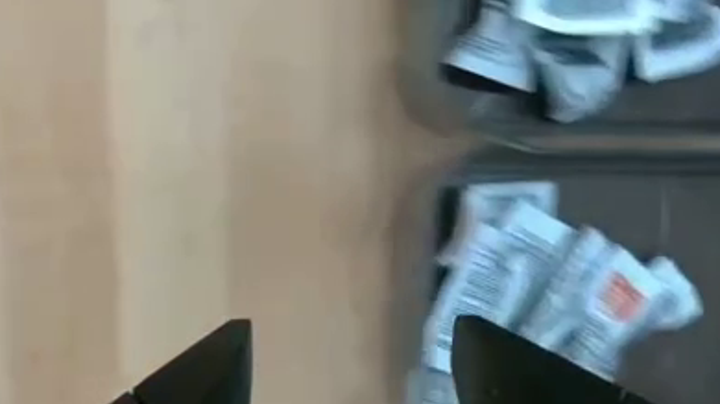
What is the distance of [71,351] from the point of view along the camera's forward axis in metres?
0.238

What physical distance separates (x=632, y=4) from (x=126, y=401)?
23.8 cm

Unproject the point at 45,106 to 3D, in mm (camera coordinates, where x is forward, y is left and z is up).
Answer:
(234, 129, 40)

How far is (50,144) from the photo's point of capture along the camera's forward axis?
0.771 ft

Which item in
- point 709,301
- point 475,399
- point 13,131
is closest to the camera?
point 475,399

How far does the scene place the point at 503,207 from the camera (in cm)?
26.1

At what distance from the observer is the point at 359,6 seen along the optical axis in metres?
0.257

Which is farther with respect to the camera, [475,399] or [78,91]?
[78,91]

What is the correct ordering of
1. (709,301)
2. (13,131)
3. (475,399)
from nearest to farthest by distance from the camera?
(475,399) < (13,131) < (709,301)

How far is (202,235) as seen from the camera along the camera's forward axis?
25.0cm

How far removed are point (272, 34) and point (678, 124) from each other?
0.587 ft

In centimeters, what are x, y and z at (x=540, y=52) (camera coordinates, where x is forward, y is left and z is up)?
(24.7, -6.9, 5.8)

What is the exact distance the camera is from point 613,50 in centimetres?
25.3

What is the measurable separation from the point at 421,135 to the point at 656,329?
139 millimetres

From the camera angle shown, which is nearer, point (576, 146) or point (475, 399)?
point (475, 399)

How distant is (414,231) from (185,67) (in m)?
0.120

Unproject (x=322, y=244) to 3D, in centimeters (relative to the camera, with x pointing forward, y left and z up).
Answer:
(26.0, 1.7, -1.9)

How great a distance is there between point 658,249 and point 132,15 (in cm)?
24.9

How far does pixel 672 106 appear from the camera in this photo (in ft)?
0.902

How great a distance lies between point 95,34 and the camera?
0.236 meters

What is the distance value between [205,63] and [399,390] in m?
0.165

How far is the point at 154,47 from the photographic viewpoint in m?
0.242
